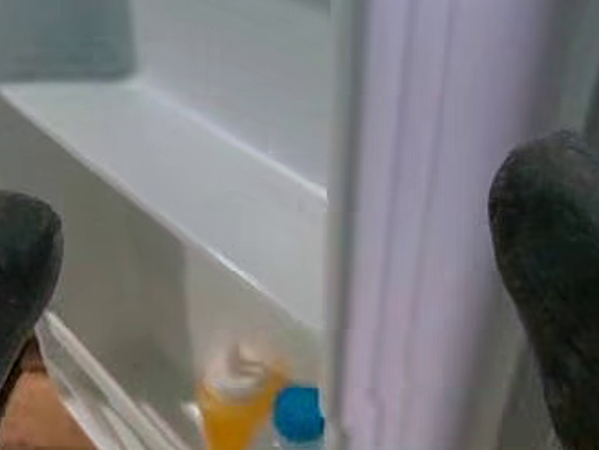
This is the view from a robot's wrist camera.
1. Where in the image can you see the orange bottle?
[236, 419]
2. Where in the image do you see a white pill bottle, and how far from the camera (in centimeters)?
No white pill bottle in this image
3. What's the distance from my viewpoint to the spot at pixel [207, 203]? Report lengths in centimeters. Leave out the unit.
39.4
